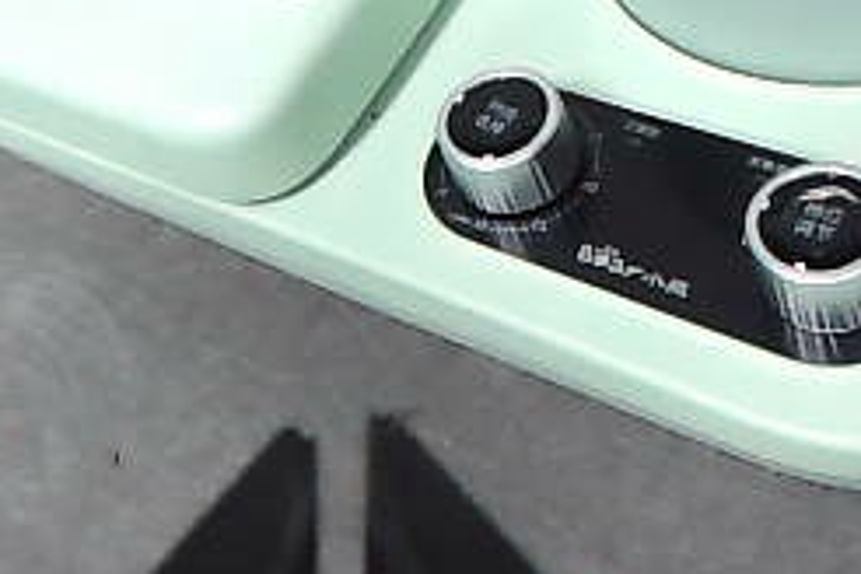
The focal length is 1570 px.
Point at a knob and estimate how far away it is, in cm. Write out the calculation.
Position in the image: (509, 141)
Edge pixels: (477, 77), (541, 205)
Span in pixels = √((541 - 477)² + (205 - 77)²) = 143 px
True span ≈ 3.7 cm
Distance = focal length · true span / span in pixels = 1570 · 3.7 / 143 = 40.6 cm
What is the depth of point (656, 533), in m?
0.393
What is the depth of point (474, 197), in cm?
39.9
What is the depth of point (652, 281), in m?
0.373
